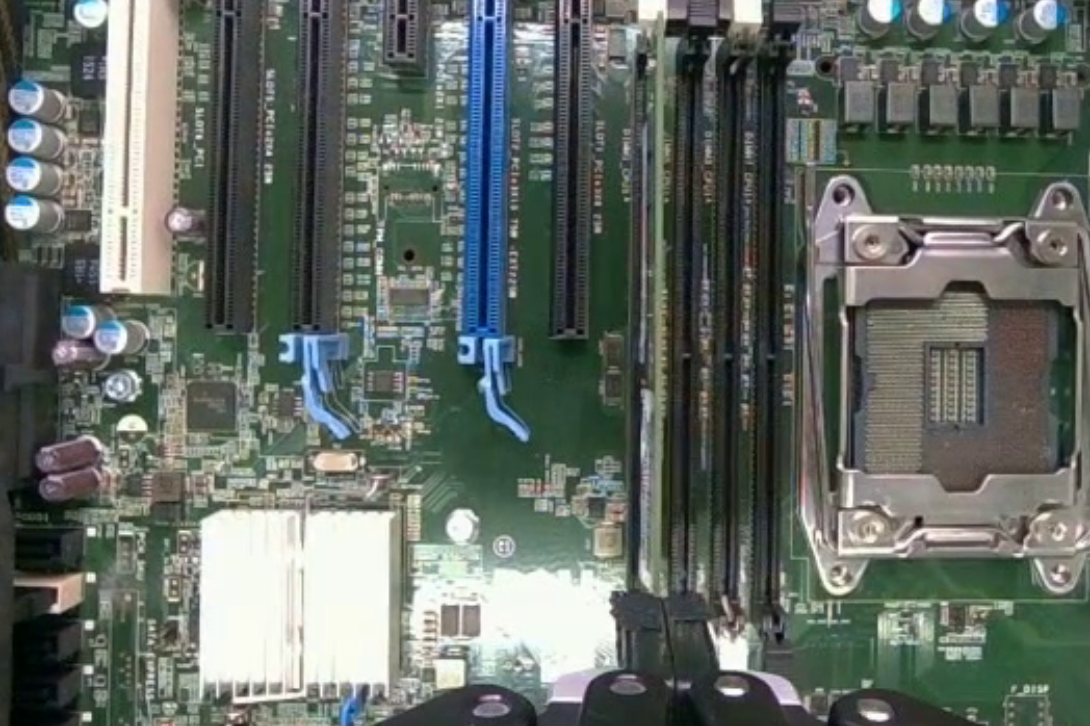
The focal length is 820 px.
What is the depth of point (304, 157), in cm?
19.7
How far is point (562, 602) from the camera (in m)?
0.201
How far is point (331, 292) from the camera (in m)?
0.199
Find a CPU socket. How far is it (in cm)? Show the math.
Pixel: (959, 415)
Endpoints: (963, 219), (963, 556)
Size in the image = 556 - 219 = 337 px
Actual size ~ 8.3 cm
Distance = focal length * actual size / size in the image = 820 * 8.3 / 337 = 20.2 cm
